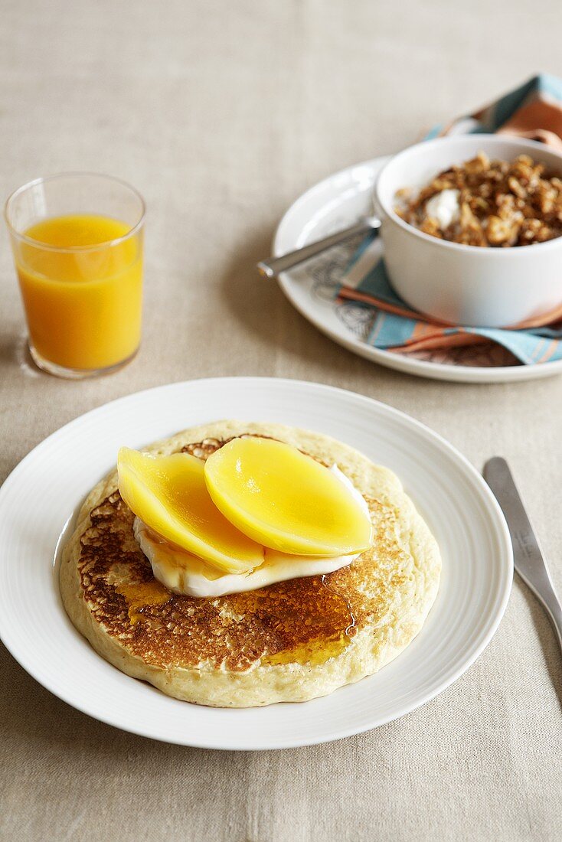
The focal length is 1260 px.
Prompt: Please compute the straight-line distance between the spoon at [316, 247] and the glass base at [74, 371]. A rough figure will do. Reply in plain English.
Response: Around 0.18 metres.

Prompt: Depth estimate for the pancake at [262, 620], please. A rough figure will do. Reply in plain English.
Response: 0.58 metres or so.

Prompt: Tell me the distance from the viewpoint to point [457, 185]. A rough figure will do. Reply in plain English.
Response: Somewhere near 0.79 metres.

